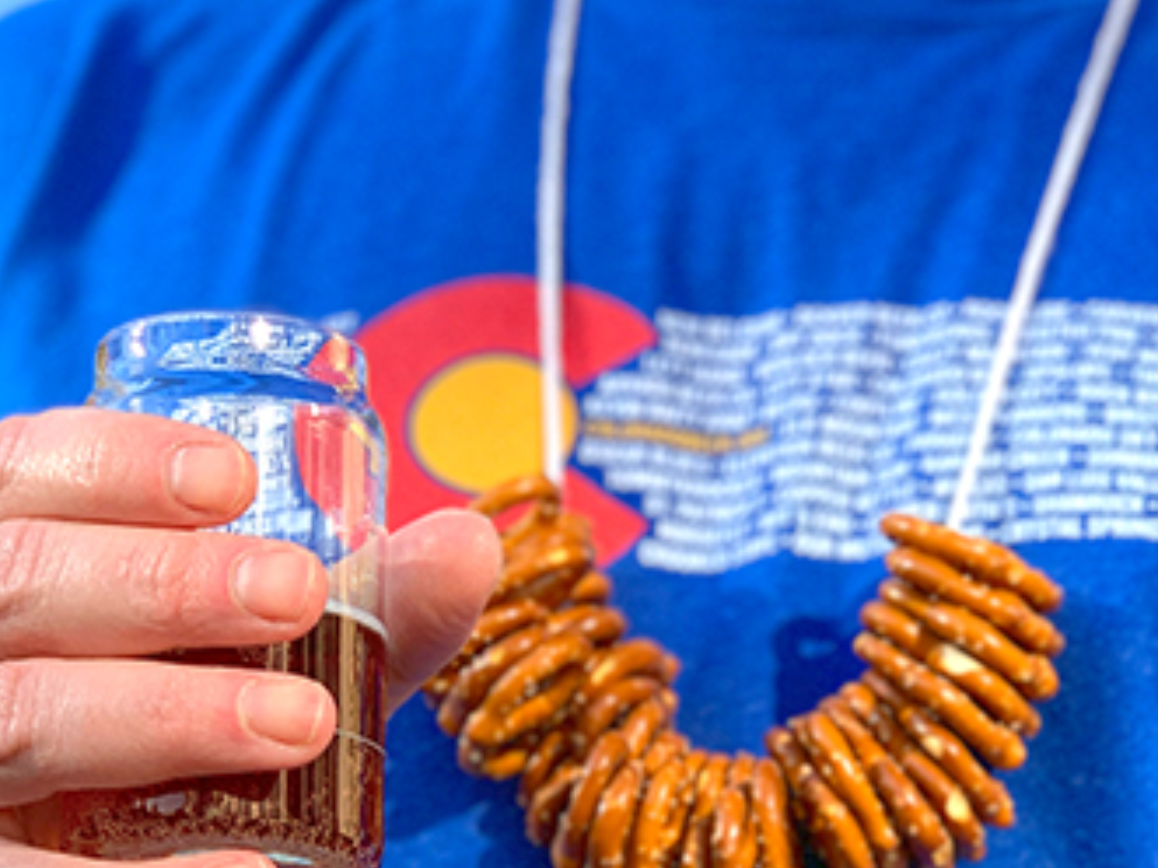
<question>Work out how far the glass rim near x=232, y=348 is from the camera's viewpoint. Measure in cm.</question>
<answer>56.2cm</answer>
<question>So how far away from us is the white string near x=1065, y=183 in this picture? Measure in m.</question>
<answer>0.691m</answer>
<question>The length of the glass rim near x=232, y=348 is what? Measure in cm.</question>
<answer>4.8cm</answer>
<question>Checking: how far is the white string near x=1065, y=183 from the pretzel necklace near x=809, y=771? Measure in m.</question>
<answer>0.155m</answer>
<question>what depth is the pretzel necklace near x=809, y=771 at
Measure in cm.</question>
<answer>62.5cm</answer>
